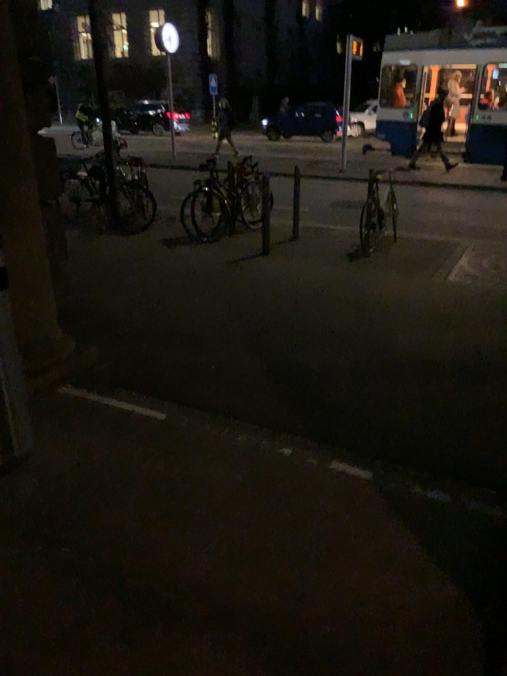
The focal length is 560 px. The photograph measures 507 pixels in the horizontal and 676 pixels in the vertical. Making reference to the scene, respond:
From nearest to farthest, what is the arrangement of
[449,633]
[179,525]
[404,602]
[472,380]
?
[449,633] → [404,602] → [179,525] → [472,380]

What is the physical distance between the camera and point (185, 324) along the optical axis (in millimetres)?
4484

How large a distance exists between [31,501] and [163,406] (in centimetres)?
91

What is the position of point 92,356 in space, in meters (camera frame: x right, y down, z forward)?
(-0.98, 0.16, 3.43)

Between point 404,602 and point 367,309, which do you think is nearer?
point 404,602

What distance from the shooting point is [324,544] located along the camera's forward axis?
6.59ft

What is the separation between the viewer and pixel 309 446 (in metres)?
2.68

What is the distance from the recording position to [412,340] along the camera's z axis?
13.9ft

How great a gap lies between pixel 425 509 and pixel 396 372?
1610 mm

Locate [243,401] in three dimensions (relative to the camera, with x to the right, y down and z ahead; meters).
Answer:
(-0.06, 0.42, 3.33)

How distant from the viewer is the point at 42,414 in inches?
112

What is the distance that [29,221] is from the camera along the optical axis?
116 inches

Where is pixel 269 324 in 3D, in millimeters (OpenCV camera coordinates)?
(136, -47, 4508)

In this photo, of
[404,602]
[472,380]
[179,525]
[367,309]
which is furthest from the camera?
[367,309]

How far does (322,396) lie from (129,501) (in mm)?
1506

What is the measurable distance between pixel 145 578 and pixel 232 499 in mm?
499

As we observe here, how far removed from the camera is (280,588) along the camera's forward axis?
1.83 meters

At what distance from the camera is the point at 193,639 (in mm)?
1647

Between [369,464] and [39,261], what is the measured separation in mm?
1999

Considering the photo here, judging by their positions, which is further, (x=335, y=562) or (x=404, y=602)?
(x=335, y=562)

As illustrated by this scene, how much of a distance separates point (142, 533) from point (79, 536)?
9.0 inches

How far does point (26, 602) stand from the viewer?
1.77m
